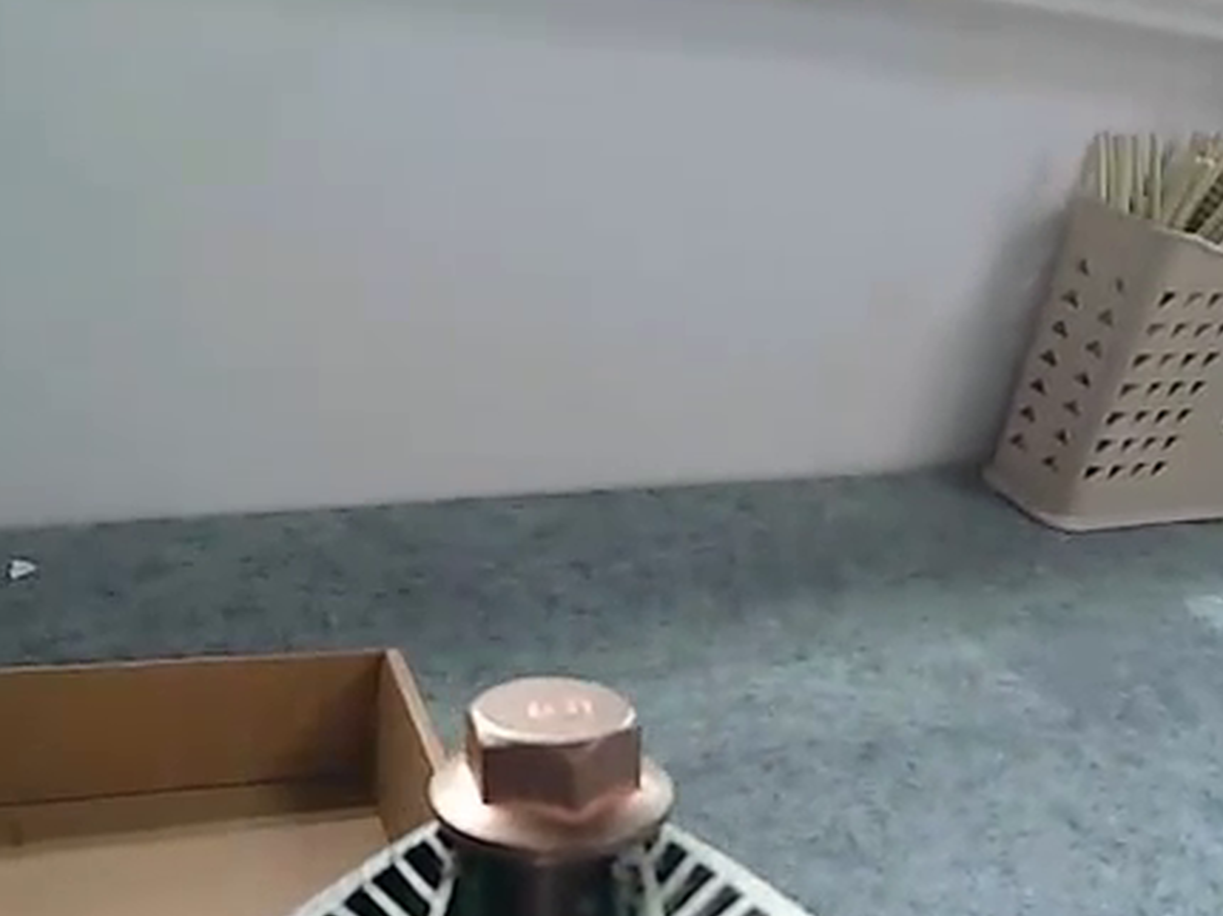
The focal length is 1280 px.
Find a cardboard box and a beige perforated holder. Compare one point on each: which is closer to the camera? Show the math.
Cardboard box: pixel (44, 851), depth ≈ 36.6 cm
Beige perforated holder: pixel (1170, 348), depth ≈ 63.2 cm
Compare the depths: 36.6 < 63.2
Closer: cardboard box
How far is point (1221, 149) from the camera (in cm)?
64.2
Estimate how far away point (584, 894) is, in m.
0.112
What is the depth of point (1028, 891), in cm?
43.1
